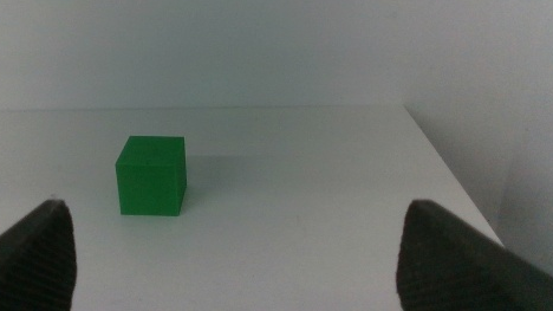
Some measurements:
How much more forward travel do the fingers need to be level with the green cube? Answer in inches. No need to be exact. Don't use digits. eleven inches
How much lateral travel brings the tool tip in line with the green cube? Answer in inches. No need to be exact. Don't use digits. left: two inches
